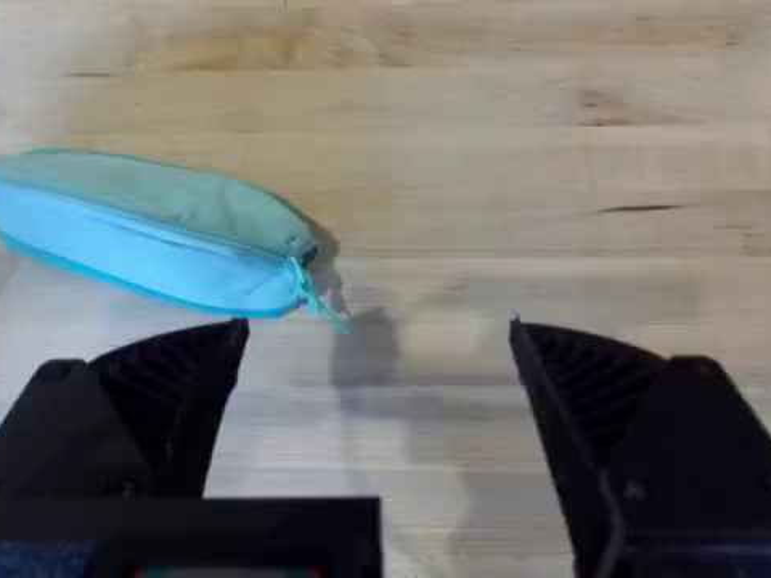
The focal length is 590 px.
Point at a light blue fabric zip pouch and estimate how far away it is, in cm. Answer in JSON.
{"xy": [167, 230], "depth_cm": 32.5}
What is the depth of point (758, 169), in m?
0.400
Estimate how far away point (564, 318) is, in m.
0.401
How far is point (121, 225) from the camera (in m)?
0.325
